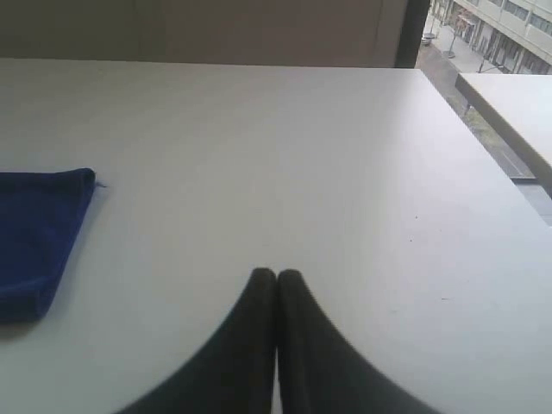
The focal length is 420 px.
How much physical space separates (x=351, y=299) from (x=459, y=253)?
0.110m

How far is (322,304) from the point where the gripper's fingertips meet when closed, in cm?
19.7

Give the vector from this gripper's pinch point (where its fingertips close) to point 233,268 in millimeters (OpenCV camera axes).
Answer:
(-32, 31, 213)

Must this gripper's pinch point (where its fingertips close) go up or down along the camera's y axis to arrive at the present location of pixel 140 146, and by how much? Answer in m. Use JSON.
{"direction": "up", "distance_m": 0.079}

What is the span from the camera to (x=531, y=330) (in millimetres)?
295

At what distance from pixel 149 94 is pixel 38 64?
22.9 cm

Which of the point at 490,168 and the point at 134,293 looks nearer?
the point at 134,293

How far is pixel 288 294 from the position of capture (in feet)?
0.327

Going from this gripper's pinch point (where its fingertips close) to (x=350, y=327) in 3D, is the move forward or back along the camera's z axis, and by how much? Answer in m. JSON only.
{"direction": "forward", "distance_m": 0.172}

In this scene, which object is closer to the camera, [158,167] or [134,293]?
[134,293]

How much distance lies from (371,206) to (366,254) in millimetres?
67

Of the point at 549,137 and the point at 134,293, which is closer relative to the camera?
the point at 134,293

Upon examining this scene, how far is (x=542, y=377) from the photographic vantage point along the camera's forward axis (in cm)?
26.6

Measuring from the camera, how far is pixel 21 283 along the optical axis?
303 mm

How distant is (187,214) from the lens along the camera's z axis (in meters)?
0.387

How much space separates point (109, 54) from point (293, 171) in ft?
1.764

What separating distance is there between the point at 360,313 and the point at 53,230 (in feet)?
0.832

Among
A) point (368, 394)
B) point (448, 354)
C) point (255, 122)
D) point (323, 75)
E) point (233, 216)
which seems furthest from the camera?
point (323, 75)

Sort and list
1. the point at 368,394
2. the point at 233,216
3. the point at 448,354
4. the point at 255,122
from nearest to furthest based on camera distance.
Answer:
the point at 368,394 < the point at 448,354 < the point at 233,216 < the point at 255,122

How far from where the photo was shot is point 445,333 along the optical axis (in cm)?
29.0

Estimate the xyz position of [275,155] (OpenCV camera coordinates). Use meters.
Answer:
(0.001, -0.036, 0.477)

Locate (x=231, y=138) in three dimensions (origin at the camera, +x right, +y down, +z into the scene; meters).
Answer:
(-0.052, -0.059, 0.506)

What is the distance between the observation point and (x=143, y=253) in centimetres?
34.5

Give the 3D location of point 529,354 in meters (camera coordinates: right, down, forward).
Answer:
(0.165, 0.109, 0.279)

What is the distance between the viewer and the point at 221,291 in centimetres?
31.4

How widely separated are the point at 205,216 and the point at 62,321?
140mm

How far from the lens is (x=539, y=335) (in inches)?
11.47
